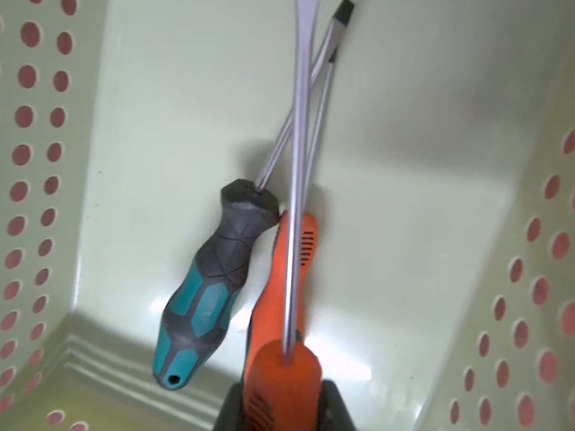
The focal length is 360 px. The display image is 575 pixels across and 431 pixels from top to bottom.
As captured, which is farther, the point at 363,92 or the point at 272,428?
the point at 363,92

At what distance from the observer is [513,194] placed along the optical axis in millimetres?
145

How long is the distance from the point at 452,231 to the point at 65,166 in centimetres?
17.8

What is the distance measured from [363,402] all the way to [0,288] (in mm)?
172

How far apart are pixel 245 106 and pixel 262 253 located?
2.50 inches

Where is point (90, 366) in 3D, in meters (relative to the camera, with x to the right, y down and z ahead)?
(-0.113, 0.081, 0.212)

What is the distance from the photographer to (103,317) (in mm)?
202

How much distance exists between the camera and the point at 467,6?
13.4 centimetres

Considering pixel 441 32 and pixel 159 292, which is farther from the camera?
pixel 159 292

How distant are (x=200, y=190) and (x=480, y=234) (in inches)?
4.94

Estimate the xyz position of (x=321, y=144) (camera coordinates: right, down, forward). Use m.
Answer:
(0.014, -0.029, 0.156)

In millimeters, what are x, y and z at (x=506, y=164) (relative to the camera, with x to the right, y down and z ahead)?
(87, -19, 143)

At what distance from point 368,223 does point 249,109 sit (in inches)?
2.78

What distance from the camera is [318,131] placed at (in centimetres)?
15.3

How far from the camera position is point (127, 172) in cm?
17.8

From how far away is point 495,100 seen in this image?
139 millimetres

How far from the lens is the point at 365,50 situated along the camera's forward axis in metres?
0.144

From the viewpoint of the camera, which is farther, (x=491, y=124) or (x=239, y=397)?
(x=491, y=124)

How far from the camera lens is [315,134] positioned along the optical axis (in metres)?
0.153

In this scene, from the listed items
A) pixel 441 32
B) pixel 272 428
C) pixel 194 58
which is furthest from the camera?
pixel 194 58

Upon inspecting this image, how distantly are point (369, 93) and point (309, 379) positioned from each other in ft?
0.359

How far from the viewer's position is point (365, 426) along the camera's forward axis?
0.182 m

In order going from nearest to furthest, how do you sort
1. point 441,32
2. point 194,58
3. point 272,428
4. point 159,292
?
1. point 272,428
2. point 441,32
3. point 194,58
4. point 159,292
